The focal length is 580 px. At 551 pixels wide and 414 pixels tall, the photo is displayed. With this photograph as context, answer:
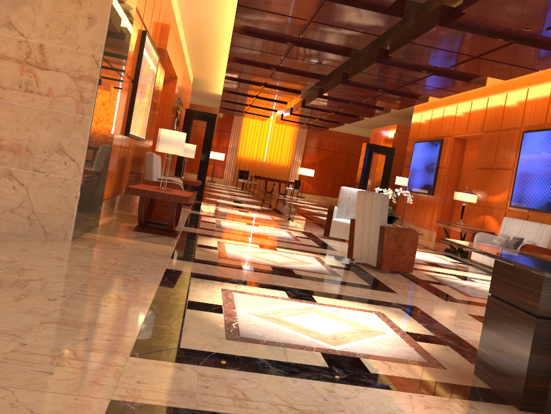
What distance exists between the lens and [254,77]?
1459 centimetres

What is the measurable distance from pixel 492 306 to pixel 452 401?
72cm

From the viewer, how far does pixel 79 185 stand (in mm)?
5493

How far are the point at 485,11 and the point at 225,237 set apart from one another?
4336 mm

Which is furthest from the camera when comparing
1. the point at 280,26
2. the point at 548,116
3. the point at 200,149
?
the point at 200,149

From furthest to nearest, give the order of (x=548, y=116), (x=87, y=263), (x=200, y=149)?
(x=200, y=149), (x=548, y=116), (x=87, y=263)

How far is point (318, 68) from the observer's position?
468 inches

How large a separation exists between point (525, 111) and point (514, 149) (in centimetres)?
75

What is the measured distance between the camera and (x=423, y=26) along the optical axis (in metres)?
8.09

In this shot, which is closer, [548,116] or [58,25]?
[58,25]

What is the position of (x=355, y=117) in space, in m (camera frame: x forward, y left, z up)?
(19.20, -2.70, 3.02)

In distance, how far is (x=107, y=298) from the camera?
12.3 feet

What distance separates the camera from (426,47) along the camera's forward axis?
342 inches

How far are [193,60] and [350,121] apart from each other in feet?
19.3

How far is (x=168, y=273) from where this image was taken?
486 centimetres

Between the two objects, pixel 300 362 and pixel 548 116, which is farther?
pixel 548 116

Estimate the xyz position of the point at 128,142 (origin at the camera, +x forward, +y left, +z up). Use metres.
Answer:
(8.55, 2.17, 0.96)

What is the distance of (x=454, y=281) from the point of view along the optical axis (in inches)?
295

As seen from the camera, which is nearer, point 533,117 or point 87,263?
point 87,263

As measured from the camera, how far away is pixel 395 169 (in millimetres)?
20914

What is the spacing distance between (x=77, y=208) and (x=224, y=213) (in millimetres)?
6278

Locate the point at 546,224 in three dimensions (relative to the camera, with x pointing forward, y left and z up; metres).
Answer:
(9.24, -4.38, -0.28)

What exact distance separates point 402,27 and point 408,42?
2430mm
